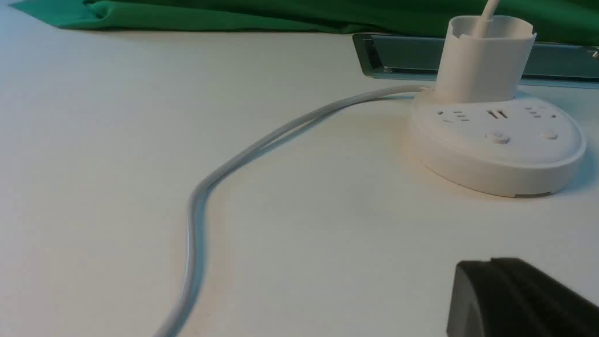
The surface at column 587, row 79 is how far from the surface at column 485, row 186? Roughly is fine.
They're about 25 centimeters apart.
Which is nearer in depth, the surface at column 538, row 152 or the surface at column 587, row 79?
The surface at column 538, row 152 is closer.
Of the surface at column 472, row 275 and the surface at column 311, row 195, which has the smaller depth?
The surface at column 472, row 275 is nearer.
What distance is there between the surface at column 311, row 195 and the surface at column 472, row 275? Roughly is fine.
They're about 26 centimeters apart.
Range to the surface at column 170, row 169? Roughly is fine.
Roughly 38 centimeters.
Does the surface at column 485, row 186 lie beyond 21 centimeters of the camera? Answer yes or no.
yes
camera to the surface at column 510, row 182 distance pls
Roughly is fine.
Close to 37 centimeters.
